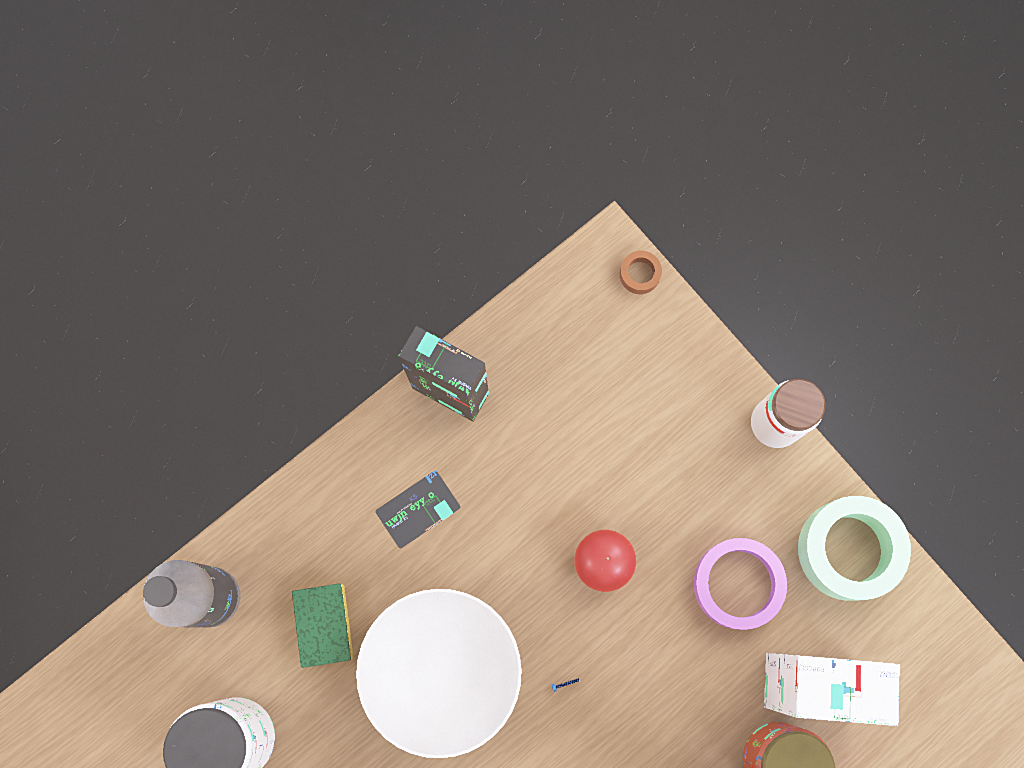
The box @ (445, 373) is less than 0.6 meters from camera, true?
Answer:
Nope
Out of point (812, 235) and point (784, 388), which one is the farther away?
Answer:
point (812, 235)
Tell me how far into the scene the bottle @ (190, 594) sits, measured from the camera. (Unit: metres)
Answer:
1.3
